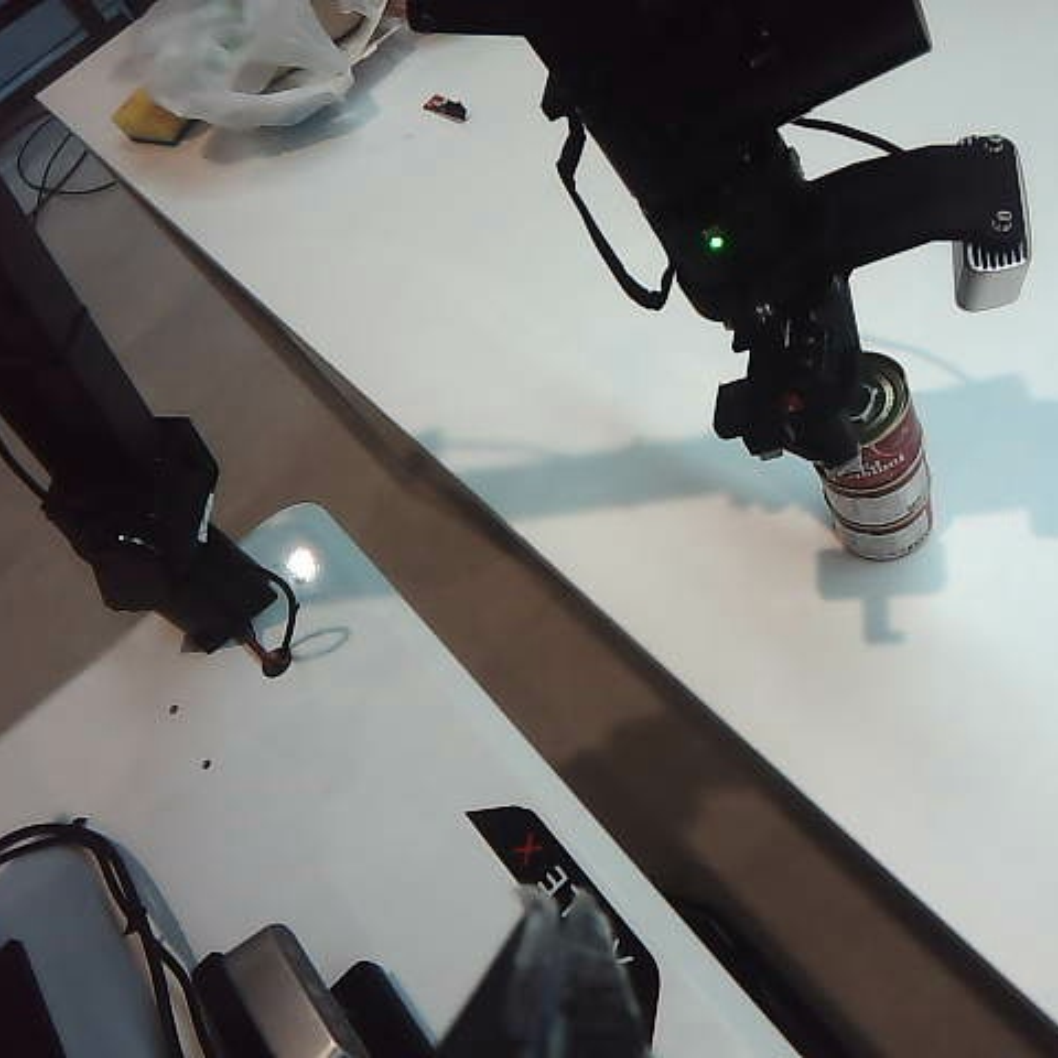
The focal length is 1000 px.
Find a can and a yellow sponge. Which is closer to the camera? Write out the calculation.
Can: at (880, 490), depth ≈ 47.2 cm
Yellow sponge: at (142, 120), depth ≈ 95.0 cm
Compare the depths: 47.2 < 95.0
Closer: can
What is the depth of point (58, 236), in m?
2.363
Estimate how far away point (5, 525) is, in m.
1.853
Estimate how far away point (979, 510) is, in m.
0.531
